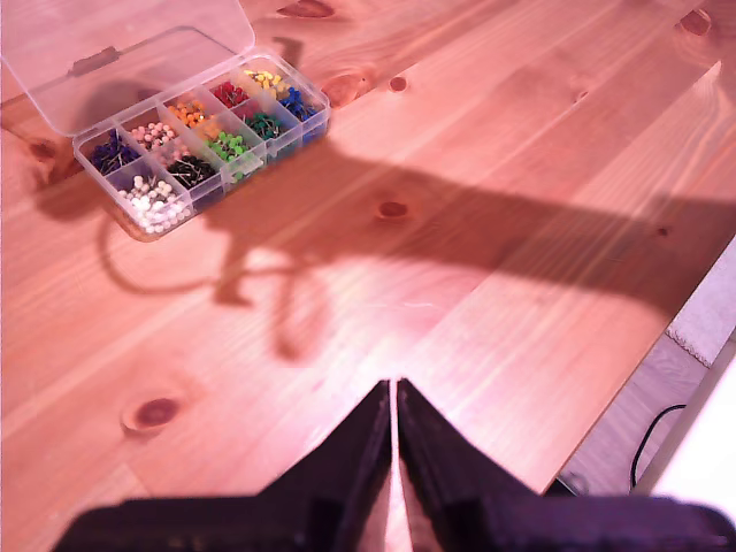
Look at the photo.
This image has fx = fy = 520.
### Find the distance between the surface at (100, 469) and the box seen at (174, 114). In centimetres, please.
I'd say 18.6 cm.

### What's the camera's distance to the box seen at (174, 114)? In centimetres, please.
Its depth is about 28.9 cm.

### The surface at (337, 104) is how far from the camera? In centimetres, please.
Roughly 32.7 cm.

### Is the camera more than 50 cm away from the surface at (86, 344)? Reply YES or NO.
NO.

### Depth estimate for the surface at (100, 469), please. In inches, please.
That's 8.2 in.

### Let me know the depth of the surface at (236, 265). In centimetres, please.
Approximately 26.2 cm.

